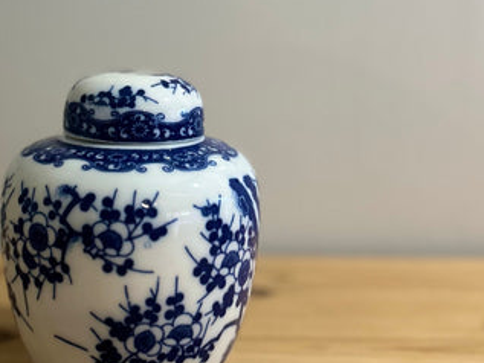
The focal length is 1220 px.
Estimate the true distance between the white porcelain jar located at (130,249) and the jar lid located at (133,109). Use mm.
62 mm.

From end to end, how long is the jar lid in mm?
60 mm.

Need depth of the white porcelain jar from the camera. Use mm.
515 mm.

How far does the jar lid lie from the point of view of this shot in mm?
530 mm.

